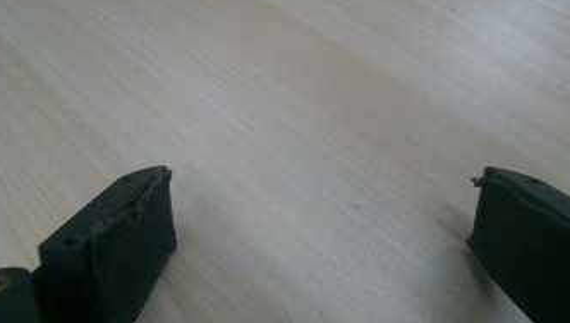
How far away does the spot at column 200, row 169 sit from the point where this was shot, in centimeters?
Its depth is about 11.4 cm.
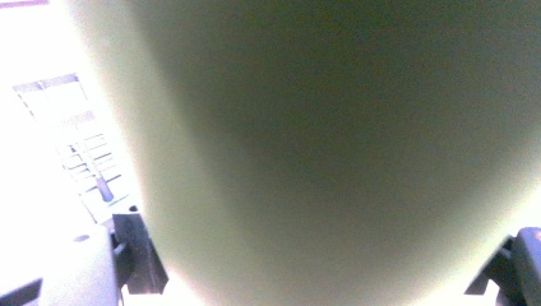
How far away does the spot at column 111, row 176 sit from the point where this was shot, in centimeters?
Its depth is about 24.3 cm.
